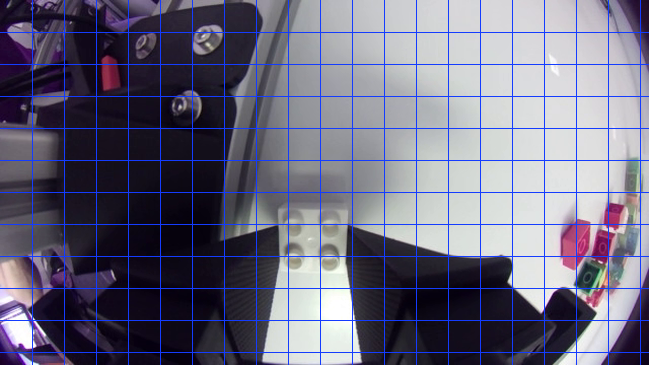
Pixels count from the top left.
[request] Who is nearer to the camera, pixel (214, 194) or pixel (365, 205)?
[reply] pixel (214, 194)
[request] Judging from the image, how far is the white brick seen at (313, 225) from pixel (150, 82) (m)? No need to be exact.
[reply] 0.10 metres
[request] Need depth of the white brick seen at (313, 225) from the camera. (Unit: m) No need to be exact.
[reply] 0.10 metres
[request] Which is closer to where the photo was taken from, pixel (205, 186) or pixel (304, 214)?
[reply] pixel (205, 186)
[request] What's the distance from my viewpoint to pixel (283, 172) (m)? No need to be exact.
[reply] 0.12 metres
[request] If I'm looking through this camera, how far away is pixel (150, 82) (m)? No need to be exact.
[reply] 0.08 metres
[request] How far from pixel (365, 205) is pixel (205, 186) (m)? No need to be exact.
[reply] 0.08 metres
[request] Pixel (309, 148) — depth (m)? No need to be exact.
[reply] 0.12 metres
